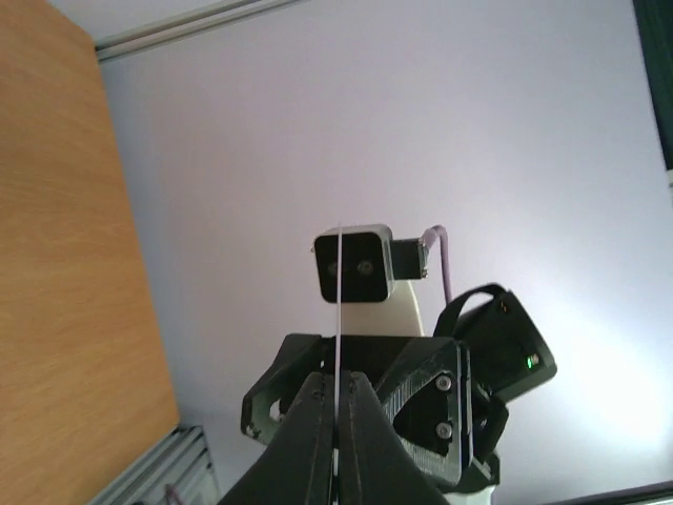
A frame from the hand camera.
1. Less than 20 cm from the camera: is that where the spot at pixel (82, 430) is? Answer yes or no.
no
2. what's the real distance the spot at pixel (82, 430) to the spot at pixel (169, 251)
34.3 cm
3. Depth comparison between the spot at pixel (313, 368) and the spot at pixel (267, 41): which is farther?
the spot at pixel (267, 41)
